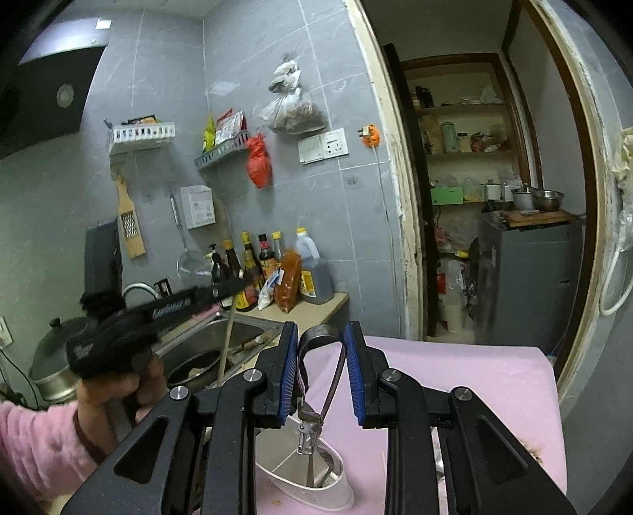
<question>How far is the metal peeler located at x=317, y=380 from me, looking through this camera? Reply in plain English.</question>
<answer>Looking through the camera, the metal peeler located at x=317, y=380 is about 45.9cm away.</answer>
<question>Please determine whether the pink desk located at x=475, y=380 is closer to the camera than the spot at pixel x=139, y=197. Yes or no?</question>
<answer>Yes</answer>
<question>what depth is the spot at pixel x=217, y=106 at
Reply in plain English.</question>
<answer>The estimated depth of the spot at pixel x=217, y=106 from the camera is 85.2cm.</answer>
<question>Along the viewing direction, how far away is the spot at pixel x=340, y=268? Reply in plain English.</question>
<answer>The estimated depth of the spot at pixel x=340, y=268 from the camera is 84.2cm.</answer>
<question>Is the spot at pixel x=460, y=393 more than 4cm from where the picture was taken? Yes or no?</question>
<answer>Yes</answer>
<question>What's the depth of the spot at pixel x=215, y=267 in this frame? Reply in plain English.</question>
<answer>The camera sees the spot at pixel x=215, y=267 at a depth of 87.5cm.</answer>
